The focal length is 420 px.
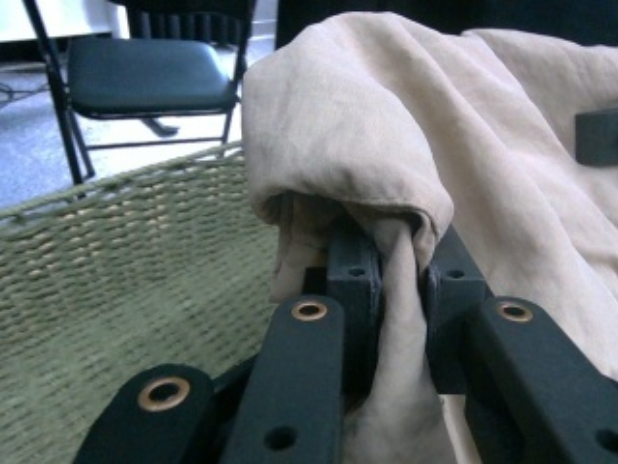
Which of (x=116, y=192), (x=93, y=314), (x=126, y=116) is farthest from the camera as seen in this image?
(x=126, y=116)

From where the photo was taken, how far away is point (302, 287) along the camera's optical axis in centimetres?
10.6

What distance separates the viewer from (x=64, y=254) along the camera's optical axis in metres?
0.305

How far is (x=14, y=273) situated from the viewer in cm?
29.0

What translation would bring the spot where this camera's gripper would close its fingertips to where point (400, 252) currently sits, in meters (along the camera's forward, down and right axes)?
(-0.025, -0.003, -0.001)

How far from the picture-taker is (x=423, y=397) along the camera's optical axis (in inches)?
3.18

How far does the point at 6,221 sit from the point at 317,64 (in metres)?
0.244

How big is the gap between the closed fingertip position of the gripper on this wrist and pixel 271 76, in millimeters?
60

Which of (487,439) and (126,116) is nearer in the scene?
(487,439)

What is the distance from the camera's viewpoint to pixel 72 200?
0.949ft

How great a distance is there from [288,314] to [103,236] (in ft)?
0.929

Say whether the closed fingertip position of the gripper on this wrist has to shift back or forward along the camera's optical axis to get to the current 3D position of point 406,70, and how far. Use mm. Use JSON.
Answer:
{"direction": "forward", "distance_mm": 35}

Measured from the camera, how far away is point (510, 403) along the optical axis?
5.8cm

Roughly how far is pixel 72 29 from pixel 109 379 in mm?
1688

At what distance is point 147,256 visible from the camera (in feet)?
1.171

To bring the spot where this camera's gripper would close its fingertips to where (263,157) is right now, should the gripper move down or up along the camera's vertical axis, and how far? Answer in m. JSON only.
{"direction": "up", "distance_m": 0.025}

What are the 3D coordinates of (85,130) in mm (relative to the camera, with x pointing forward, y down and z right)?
(1590, -367, -801)

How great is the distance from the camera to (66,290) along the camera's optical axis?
1.064 ft

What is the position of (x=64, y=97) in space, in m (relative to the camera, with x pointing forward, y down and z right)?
(0.961, -0.293, -0.529)

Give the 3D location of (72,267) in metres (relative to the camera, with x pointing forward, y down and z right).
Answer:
(0.316, 0.026, -0.169)

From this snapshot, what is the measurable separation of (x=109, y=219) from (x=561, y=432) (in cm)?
32.0

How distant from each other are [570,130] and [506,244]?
0.356 ft

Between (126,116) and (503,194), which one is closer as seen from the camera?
(503,194)

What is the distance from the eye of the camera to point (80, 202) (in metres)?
0.293

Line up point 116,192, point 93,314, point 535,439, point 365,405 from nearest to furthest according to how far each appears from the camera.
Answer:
point 535,439 < point 365,405 < point 116,192 < point 93,314

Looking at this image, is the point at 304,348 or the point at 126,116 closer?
the point at 304,348

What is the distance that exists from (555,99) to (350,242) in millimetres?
166
